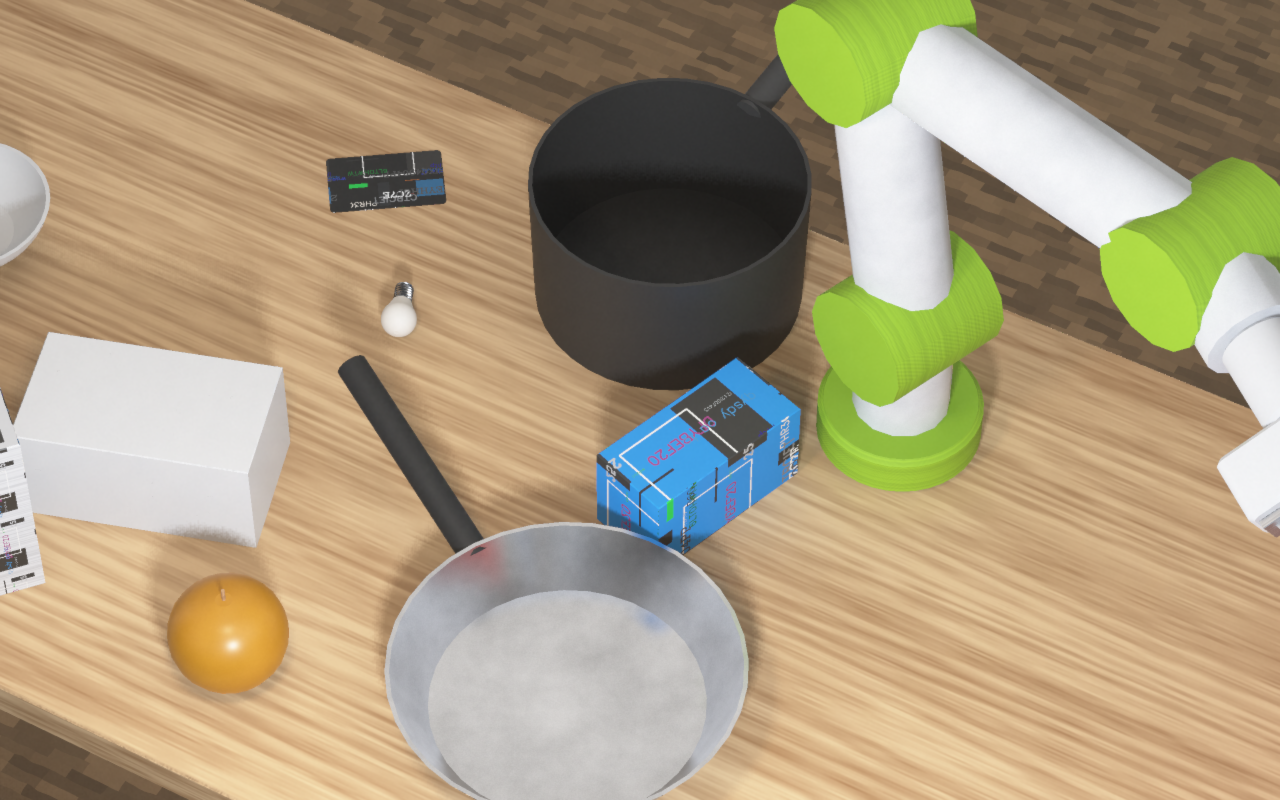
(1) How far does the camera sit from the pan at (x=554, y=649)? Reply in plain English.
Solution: 273 centimetres or so.
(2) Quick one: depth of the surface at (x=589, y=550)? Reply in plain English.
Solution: The camera is 275 centimetres from the surface at (x=589, y=550).
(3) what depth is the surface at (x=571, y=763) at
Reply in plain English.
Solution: Its depth is about 267 centimetres.
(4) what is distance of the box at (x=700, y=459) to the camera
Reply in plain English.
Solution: That's 275 centimetres.
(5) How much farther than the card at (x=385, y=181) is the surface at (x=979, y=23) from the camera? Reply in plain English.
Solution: Around 124 centimetres, I think.
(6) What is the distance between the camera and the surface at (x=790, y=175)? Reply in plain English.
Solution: Maybe 291 centimetres.
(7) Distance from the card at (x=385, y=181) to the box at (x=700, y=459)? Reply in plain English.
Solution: roughly 40 centimetres
